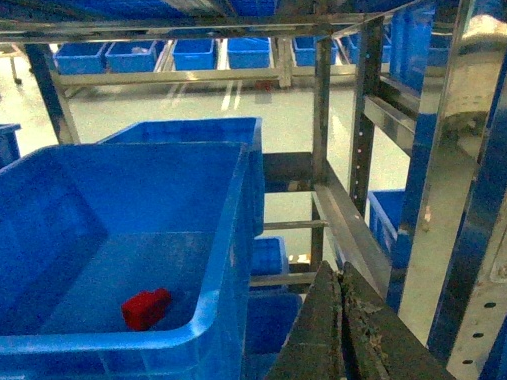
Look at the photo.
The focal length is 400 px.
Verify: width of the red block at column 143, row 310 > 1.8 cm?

yes

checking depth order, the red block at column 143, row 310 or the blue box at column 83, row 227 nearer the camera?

the red block

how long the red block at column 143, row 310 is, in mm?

about 62 mm

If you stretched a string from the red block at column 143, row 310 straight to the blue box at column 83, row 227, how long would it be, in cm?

about 28.9 cm

